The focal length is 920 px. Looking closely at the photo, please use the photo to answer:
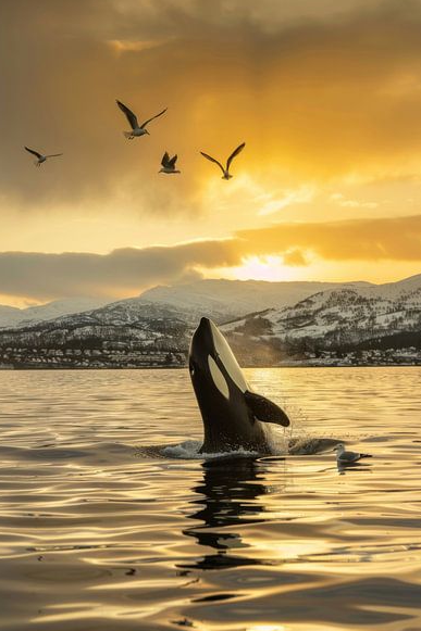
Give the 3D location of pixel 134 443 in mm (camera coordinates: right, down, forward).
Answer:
(-2193, 3699, 26363)

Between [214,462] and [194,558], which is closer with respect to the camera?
[194,558]

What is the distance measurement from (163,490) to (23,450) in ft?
29.7

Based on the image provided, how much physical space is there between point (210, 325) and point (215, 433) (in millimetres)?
2535

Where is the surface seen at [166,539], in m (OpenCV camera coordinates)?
(-0.58, 2.98, 12.18)

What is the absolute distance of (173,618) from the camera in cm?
848

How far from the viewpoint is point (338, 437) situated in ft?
90.4

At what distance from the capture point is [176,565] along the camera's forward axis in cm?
1063

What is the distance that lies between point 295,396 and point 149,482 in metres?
45.4

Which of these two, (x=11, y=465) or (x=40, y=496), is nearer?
(x=40, y=496)

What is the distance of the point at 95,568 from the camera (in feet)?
34.1

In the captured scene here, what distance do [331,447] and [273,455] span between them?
2.58 meters

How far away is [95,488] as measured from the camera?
17269 millimetres

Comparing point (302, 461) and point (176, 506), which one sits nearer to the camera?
point (176, 506)

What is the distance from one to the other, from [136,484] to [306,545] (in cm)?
649

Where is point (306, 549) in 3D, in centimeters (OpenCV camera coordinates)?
(121, 295, 1152)

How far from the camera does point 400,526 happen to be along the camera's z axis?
1298cm

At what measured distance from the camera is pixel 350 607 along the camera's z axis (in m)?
8.83

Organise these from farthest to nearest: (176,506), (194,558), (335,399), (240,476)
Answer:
(335,399)
(240,476)
(176,506)
(194,558)

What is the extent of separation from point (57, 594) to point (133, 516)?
464 cm

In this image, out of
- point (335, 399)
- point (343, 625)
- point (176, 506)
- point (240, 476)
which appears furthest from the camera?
point (335, 399)

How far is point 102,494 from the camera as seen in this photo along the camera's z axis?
16.4 meters

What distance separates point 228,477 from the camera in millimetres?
18439
